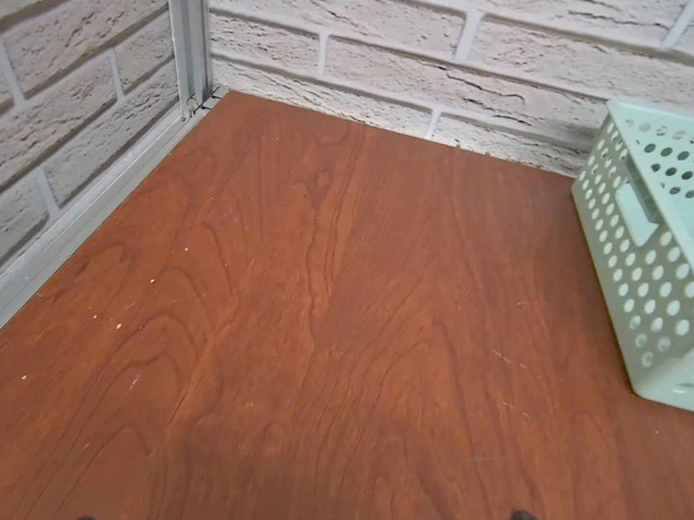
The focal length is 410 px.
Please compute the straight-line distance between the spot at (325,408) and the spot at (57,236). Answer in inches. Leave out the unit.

10.6

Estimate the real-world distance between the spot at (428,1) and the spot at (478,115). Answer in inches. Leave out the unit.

4.8

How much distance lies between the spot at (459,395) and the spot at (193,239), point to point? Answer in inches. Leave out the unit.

8.6

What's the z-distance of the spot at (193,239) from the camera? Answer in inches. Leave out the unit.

12.3

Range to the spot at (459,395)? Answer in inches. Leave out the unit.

10.2

